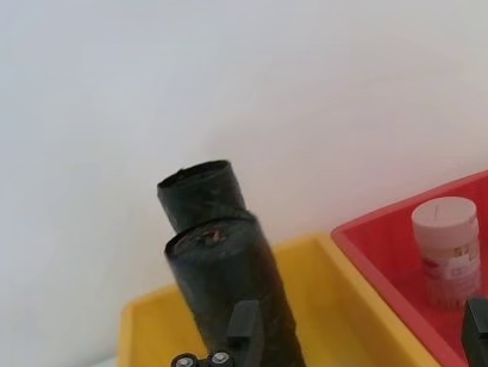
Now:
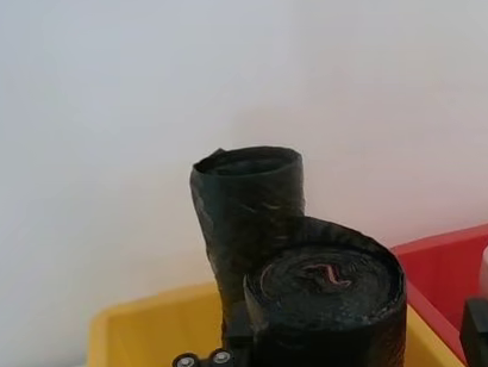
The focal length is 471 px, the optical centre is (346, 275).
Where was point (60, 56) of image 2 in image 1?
[66, 125]
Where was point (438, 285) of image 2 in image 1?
[394, 246]
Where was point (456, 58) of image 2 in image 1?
[372, 60]
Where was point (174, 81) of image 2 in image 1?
[149, 125]
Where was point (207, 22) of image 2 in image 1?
[164, 78]
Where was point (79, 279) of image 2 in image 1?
[110, 283]
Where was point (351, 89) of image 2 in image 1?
[287, 103]
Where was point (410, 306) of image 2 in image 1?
[354, 264]
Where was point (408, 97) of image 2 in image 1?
[337, 98]
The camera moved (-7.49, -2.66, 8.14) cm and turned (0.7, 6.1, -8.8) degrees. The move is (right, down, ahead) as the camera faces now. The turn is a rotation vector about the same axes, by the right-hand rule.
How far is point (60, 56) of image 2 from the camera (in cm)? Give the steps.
Match in image 1: (66, 125)
Lens distortion: small
Corrected for the turn = (66, 125) rotated by (-0.7, -6.1, 8.8) degrees = (24, 73)
Shift in x = 24 - 60 = -36 px
Pixels from centre = 24 - 346 = -322 px
Depth = (focal length * move right - pixels from centre * move ahead) / shift = (471 * (-7.49) - (-322) * 8.14) / (-36) = (-3527.79 - (-2621.08)) / (-36) = -906.71 / (-36) = 25.2 cm
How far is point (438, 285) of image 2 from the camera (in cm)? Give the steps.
Match in image 1: (394, 246)
Lens distortion: small
Corrected for the turn = (394, 246) rotated by (-0.7, -6.1, 8.8) degrees = (347, 256)
Shift in x = 347 - 438 = -91 px
Pixels from centre = 347 - 346 = 1 px
Depth = (focal length * move right - pixels from centre * move ahead) / shift = (471 * (-7.49) - 1 * 8.14) / (-91) = (-3527.79 - 8.14) / (-91) = -3535.93 / (-91) = 38.9 cm
